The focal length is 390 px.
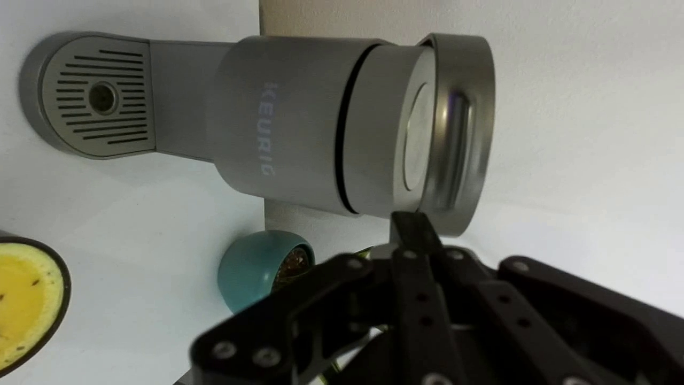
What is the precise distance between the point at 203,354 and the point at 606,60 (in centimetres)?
72.8

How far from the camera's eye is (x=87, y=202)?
39.2cm

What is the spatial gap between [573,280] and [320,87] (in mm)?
157

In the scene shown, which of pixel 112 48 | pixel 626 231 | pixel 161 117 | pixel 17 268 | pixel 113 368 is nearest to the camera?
pixel 17 268

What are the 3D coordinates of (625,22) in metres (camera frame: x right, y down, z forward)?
(0.424, -0.258, 0.588)

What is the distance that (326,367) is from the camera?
110 millimetres

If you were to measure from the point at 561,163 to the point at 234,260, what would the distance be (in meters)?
0.565

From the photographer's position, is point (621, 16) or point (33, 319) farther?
point (621, 16)

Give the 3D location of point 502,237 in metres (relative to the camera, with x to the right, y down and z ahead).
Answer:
(0.306, 0.081, 0.751)

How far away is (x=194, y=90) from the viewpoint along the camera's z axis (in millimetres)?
381

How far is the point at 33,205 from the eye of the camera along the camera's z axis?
0.347 metres

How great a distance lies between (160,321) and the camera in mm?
506

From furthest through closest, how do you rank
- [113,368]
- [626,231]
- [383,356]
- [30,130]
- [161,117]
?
[626,231], [113,368], [161,117], [30,130], [383,356]

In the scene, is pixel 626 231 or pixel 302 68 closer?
pixel 302 68

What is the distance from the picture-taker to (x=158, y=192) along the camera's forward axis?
1.541ft

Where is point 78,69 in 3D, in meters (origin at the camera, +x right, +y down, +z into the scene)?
(-0.231, -0.110, 0.344)

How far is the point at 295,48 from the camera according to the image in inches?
9.56

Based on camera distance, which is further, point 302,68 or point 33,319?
point 33,319

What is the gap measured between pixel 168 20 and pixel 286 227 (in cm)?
57.6

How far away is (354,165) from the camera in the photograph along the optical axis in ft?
0.704

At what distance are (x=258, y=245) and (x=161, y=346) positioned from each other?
18.1 cm

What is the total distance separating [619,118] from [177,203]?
0.673m

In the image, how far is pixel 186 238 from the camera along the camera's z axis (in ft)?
1.720
